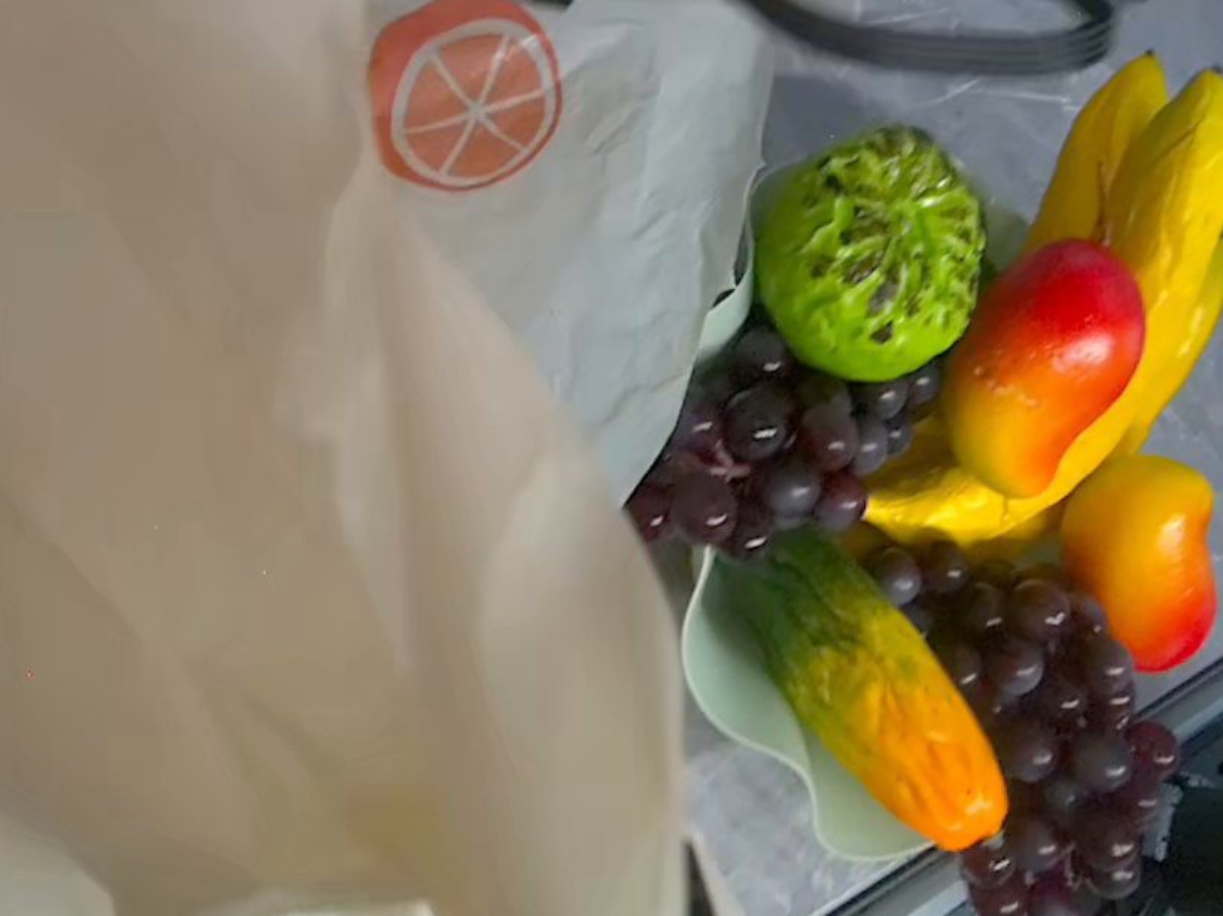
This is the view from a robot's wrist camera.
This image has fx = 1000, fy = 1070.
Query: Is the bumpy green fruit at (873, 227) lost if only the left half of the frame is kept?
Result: Yes.
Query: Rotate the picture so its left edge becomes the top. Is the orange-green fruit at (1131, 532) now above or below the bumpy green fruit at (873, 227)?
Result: Below.
